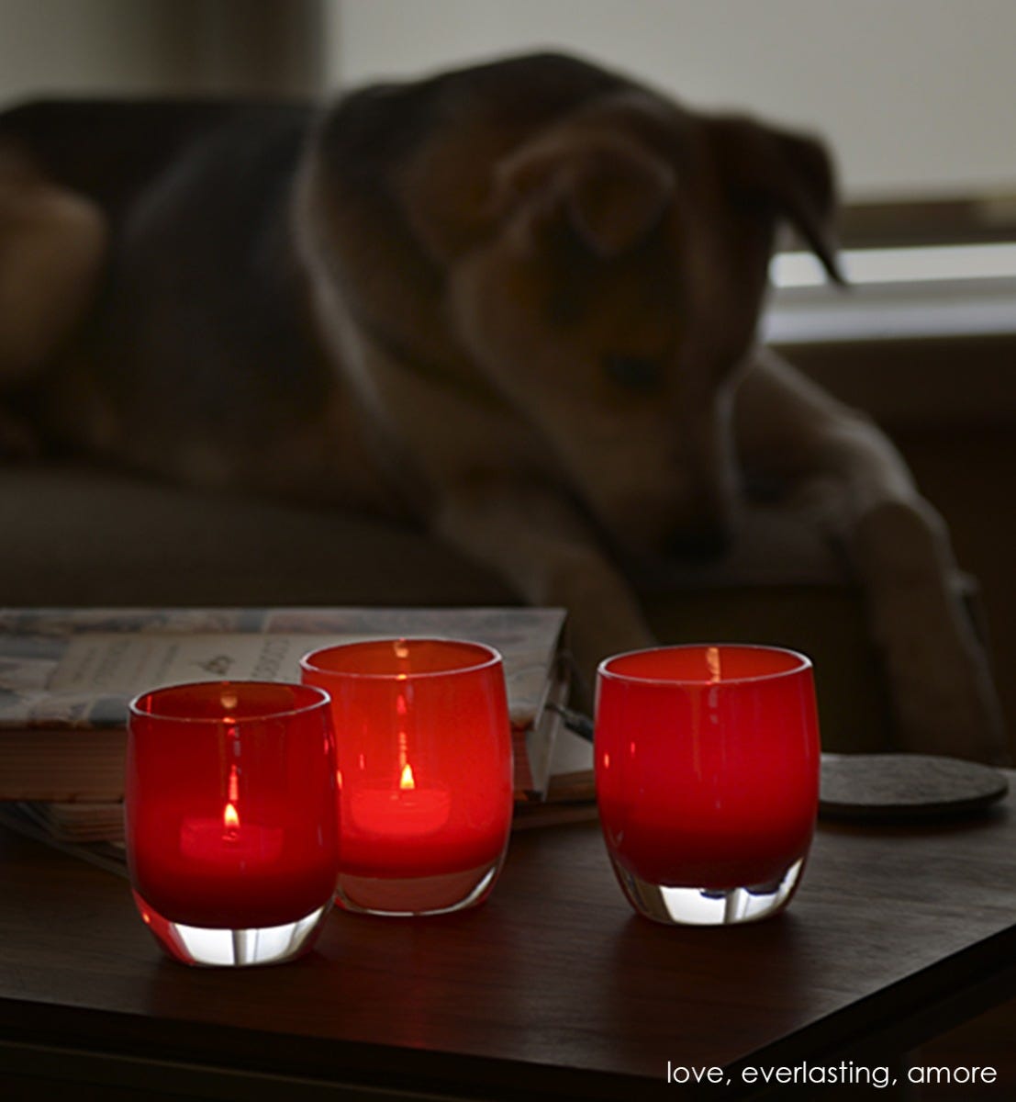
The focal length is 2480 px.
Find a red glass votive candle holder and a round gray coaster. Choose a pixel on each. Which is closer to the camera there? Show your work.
Red glass votive candle holder: at (232, 817), depth: about 84.4 cm
Round gray coaster: at (905, 787), depth: about 103.3 cm
Comparison: 84.4 < 103.3
Answer: red glass votive candle holder
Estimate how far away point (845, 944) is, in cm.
86.8
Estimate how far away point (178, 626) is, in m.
1.108
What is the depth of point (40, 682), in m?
1.035
